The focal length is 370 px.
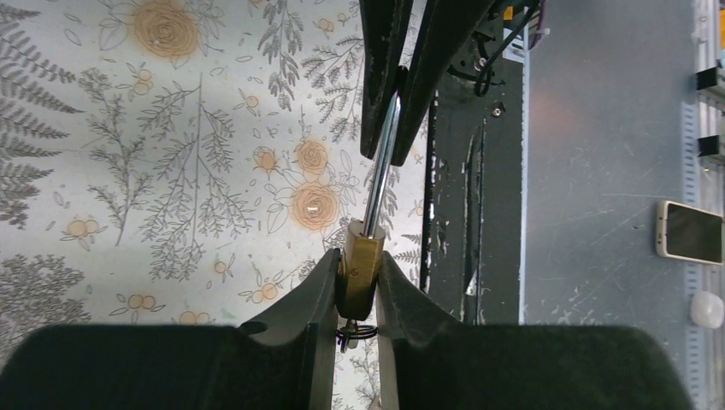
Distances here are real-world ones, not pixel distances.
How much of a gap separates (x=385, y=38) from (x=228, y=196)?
0.721ft

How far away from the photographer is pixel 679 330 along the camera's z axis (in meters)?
0.53

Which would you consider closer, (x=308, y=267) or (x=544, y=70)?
(x=308, y=267)

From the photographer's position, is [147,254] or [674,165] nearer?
[147,254]

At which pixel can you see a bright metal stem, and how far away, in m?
[381, 179], 0.116 m

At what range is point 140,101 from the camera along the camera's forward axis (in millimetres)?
260

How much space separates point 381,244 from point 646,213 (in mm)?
552

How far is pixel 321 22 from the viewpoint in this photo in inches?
12.67

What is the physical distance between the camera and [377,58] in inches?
3.85

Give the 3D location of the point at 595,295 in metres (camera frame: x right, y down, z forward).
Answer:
(0.286, 0.108, 0.451)

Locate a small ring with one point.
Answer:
(355, 330)

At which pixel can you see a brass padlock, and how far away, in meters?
(359, 266), 0.111 meters

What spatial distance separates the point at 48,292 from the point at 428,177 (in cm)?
30.6

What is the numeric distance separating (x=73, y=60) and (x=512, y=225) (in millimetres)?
406

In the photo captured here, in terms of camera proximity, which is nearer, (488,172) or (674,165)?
(488,172)

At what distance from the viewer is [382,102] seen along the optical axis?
4.24 inches

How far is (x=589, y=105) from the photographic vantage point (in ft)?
1.54

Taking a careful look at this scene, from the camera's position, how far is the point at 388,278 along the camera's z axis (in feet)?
0.35

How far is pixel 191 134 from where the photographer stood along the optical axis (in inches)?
10.72

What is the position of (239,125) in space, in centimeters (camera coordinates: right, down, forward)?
(-9.8, -6.5, 28.7)
